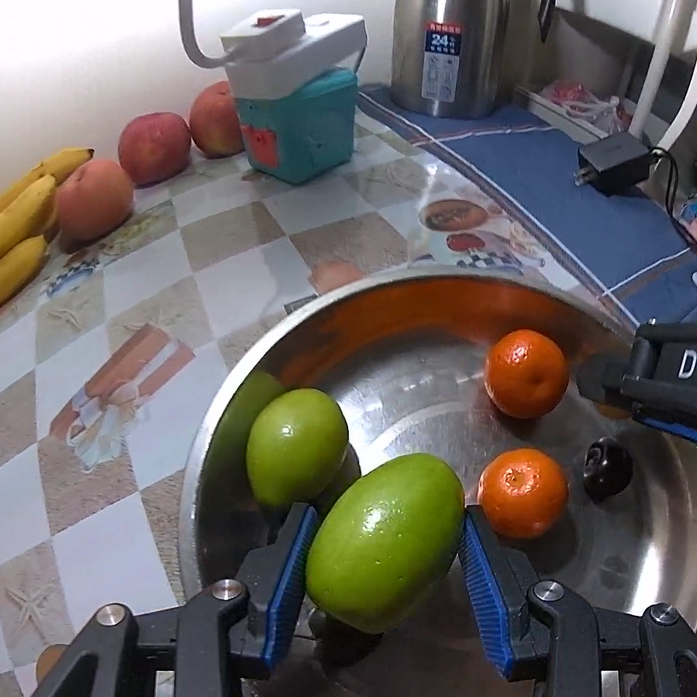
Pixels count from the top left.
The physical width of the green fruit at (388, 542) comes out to 35 mm.
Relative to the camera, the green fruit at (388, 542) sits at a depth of 95 mm.
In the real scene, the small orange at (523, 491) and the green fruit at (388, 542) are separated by 71 mm, point to point.
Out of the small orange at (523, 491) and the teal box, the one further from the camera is the teal box.
